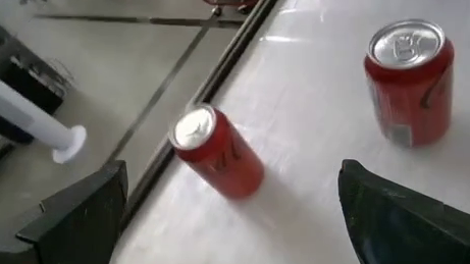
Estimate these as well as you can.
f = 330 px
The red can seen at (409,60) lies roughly 22.4 centimeters from the fingertips.
